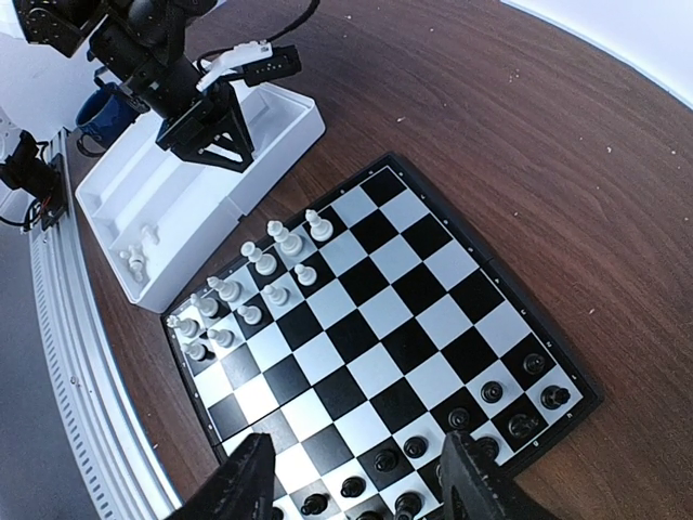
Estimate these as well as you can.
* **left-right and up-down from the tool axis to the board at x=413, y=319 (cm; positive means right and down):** (4.3, 6.4)
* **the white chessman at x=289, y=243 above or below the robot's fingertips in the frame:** above
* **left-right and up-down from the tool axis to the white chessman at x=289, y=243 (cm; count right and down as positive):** (-5.7, 2.9)
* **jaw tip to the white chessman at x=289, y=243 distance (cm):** 24.0
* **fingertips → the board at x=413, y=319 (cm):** 18.4
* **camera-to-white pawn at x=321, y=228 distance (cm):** 31.4
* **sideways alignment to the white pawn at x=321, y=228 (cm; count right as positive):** -2.9
